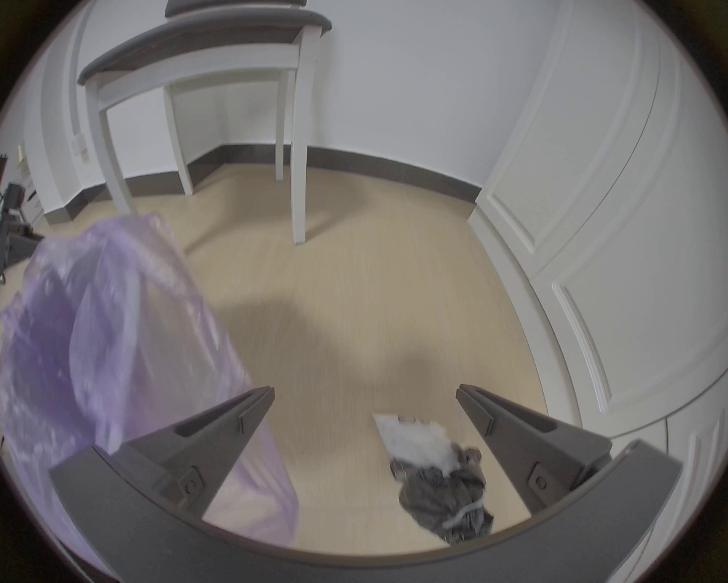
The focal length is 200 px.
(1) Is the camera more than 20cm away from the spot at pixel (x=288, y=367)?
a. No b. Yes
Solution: b. Yes
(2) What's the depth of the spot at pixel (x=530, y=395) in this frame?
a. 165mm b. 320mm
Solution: b. 320mm
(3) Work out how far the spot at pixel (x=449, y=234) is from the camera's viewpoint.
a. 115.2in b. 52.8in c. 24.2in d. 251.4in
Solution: c. 24.2in
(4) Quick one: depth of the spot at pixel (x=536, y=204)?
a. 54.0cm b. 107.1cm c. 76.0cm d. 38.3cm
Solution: d. 38.3cm
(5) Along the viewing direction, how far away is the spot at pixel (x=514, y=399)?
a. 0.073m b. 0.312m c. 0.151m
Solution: b. 0.312m
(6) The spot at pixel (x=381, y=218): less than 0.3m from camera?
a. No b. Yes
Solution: a. No
